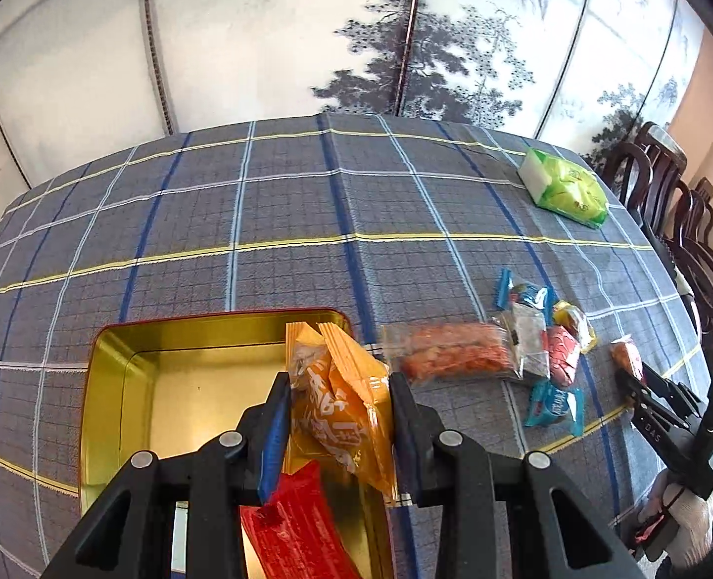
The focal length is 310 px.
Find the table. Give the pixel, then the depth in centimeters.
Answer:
[294,224], 28.6 centimeters

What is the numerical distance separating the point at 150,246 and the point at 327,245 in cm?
18.3

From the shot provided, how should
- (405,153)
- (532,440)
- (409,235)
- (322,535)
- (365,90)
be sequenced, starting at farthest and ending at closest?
(365,90), (405,153), (409,235), (532,440), (322,535)

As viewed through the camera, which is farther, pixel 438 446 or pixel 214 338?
pixel 214 338

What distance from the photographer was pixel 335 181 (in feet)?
1.082

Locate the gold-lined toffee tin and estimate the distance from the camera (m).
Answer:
[110,363], 0.158 m

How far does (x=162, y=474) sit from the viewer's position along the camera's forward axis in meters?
0.058

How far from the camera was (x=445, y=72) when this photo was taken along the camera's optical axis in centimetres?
52.0

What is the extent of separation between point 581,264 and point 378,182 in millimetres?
277

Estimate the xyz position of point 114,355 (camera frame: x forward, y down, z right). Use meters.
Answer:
(0.164, 0.046, -0.173)

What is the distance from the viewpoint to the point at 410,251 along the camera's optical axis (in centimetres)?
28.1

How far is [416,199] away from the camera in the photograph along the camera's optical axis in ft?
1.076

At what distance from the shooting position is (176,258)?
0.819 ft

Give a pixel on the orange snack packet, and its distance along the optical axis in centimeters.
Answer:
(338, 403), 9.0 centimeters

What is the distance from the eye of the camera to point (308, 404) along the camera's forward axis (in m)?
0.099

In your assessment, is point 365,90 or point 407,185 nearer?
point 407,185

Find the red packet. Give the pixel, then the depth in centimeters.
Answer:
(299, 542), 12.8 centimeters

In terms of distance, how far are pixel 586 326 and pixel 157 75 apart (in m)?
0.790

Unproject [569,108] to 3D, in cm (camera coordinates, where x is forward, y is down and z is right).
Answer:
(64.0, -56.3, 66.1)

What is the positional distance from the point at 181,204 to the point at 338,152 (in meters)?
0.206

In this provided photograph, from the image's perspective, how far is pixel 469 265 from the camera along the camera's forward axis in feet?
0.919
